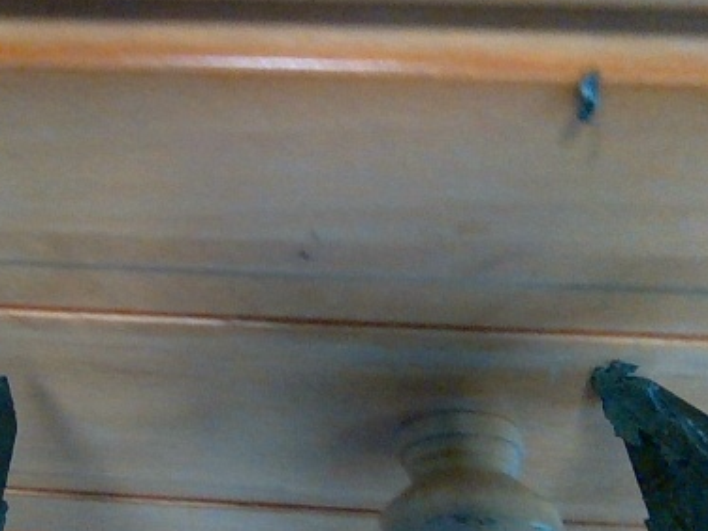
fingertips to the knob seen at (471, 499) - 2.6 cm.
